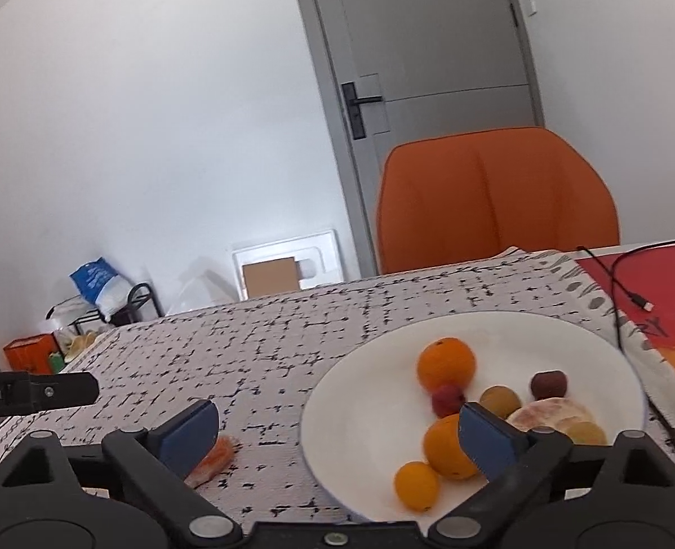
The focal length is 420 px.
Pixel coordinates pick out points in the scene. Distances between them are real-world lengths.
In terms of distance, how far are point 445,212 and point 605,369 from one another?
548mm

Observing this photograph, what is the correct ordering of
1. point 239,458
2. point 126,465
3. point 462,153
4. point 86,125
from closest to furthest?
point 126,465 < point 239,458 < point 462,153 < point 86,125

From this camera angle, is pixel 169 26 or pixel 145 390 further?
pixel 169 26

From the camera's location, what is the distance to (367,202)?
171.0cm

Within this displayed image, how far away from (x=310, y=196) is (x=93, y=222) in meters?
1.116

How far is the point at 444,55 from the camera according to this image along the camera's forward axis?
4.868 feet

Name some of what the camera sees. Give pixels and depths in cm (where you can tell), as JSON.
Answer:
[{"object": "small orange fruit", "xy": [416, 486], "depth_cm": 18.9}, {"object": "cloth", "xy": [212, 463]}]

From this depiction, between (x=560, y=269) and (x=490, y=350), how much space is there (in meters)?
0.199

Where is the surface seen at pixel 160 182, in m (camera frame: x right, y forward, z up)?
(-0.801, 1.767, 0.426)

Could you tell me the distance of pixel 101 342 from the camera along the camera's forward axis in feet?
1.827

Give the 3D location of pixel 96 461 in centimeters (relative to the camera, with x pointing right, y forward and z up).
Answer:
(-5.2, 7.3, -3.9)

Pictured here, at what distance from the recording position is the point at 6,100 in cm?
163.7

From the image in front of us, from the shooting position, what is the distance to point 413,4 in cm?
142.3

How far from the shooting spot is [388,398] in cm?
28.3

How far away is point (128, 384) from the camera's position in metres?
0.406

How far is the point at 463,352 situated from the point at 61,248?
2.274m

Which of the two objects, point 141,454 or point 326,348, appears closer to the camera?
point 141,454

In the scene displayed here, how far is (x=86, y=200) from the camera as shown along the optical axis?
5.951 ft
